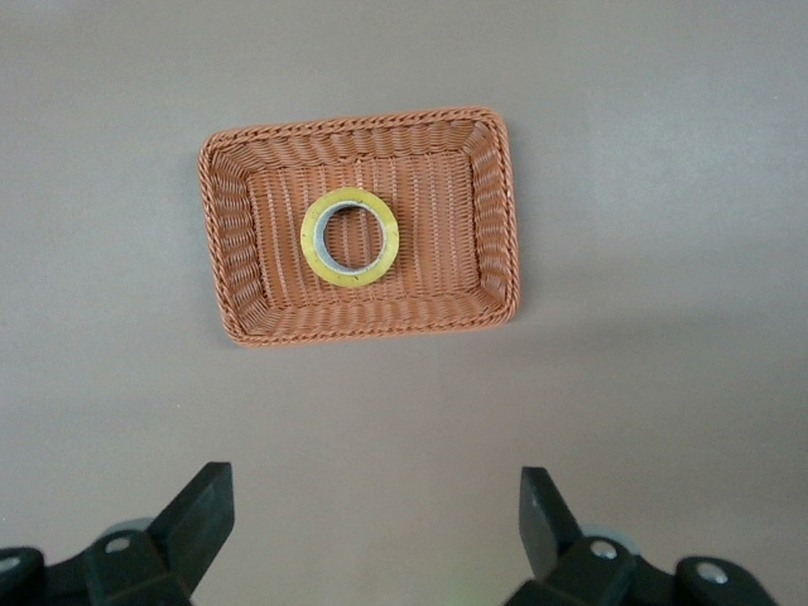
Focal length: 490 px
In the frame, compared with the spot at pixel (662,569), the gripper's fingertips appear higher.
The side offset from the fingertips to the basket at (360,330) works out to 4.5 centimetres left.
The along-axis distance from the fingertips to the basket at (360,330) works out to 40.5 centimetres.
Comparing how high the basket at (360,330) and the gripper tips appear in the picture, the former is higher.
